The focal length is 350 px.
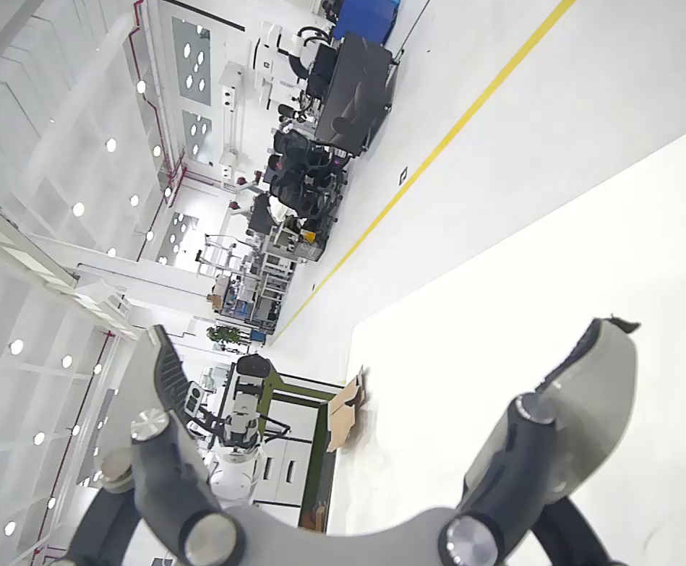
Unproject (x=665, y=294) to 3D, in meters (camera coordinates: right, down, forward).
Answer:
(0.241, 0.007, 0.232)

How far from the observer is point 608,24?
1.149 metres

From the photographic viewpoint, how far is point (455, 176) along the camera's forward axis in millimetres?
1947

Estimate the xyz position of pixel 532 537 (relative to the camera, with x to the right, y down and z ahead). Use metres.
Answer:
(0.172, 0.232, 0.278)

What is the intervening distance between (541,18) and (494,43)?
368 millimetres

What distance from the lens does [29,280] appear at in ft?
15.742

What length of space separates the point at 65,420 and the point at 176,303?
311.8 centimetres

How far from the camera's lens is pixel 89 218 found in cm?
565.4

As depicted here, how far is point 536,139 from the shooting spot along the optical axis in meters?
1.378

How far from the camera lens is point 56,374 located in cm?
550.1

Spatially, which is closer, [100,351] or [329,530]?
[329,530]

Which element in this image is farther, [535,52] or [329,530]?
[535,52]

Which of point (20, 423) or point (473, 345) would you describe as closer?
point (473, 345)

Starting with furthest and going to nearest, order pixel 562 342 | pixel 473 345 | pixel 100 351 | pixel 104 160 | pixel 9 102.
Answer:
pixel 100 351 → pixel 104 160 → pixel 9 102 → pixel 473 345 → pixel 562 342

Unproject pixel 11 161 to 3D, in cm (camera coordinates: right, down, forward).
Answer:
(-403.7, -148.8, 412.4)

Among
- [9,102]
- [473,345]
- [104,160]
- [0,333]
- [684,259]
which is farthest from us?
[104,160]

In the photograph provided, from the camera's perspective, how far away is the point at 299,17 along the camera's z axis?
205.35 inches

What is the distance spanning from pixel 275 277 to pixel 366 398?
486.1 cm

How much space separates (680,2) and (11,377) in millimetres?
7152

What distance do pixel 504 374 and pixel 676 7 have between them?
4.399 ft

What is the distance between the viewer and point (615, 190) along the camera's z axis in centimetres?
29.7

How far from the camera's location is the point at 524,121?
4.872ft

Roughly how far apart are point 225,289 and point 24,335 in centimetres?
294.6
